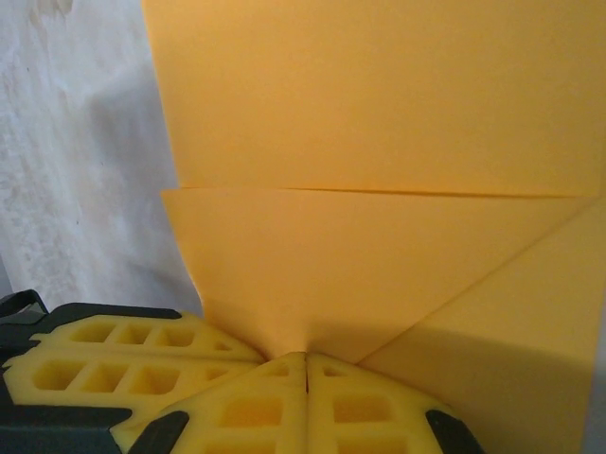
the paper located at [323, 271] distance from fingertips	3 cm.
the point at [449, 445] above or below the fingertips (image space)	Below.
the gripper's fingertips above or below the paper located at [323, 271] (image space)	Below.
